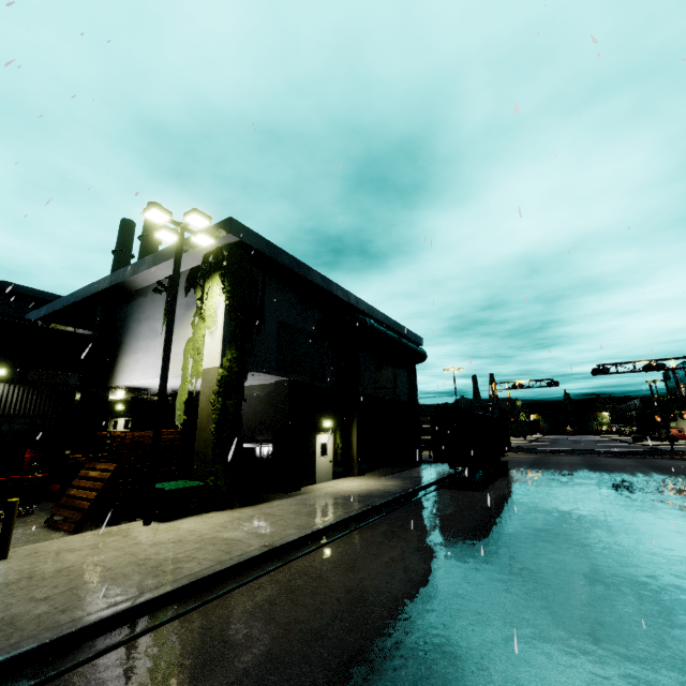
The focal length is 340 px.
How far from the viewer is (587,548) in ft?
27.7

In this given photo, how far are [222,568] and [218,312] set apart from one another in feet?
29.3

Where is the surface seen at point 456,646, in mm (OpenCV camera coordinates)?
(1544, 4149, 4684)

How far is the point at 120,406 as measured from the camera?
23953 mm

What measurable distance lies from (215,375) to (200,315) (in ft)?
10.9

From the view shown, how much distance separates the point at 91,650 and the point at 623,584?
886 centimetres

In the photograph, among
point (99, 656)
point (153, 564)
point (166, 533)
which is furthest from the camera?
point (166, 533)

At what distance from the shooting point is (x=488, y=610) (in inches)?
221

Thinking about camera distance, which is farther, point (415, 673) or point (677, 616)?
point (677, 616)

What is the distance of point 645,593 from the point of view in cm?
613

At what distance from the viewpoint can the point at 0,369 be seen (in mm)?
14430

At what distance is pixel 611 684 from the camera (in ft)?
13.0

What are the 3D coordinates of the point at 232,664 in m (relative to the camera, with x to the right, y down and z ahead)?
(-1.42, 4.11, 4.39)

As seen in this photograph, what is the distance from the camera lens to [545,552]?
818 cm

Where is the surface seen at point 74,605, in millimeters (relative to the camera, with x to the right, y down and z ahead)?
(-4223, 4122, 5395)

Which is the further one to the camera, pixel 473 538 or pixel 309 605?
pixel 473 538

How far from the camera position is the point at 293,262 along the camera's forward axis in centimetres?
1619

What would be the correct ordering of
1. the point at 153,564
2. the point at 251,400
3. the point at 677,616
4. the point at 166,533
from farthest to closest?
the point at 251,400 → the point at 166,533 → the point at 153,564 → the point at 677,616

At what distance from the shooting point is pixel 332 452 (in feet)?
61.5

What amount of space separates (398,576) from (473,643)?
2.39m

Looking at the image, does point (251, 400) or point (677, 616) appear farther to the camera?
point (251, 400)

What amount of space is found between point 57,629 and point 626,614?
27.7ft

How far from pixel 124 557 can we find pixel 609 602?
30.7ft
